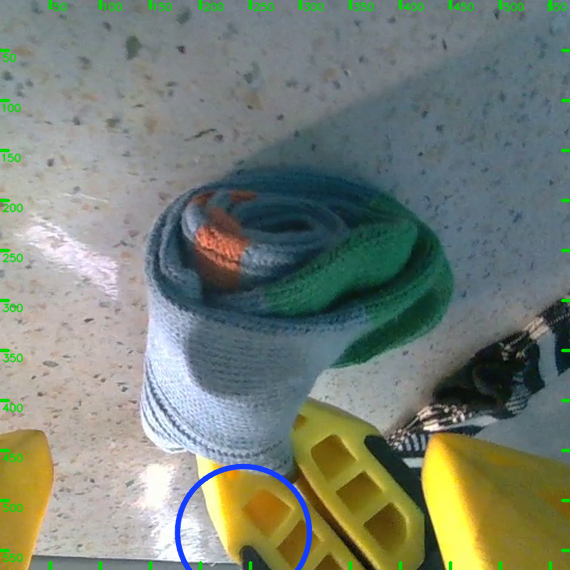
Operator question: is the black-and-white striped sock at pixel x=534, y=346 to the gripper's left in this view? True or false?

false

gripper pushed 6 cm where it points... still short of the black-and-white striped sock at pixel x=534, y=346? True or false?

true

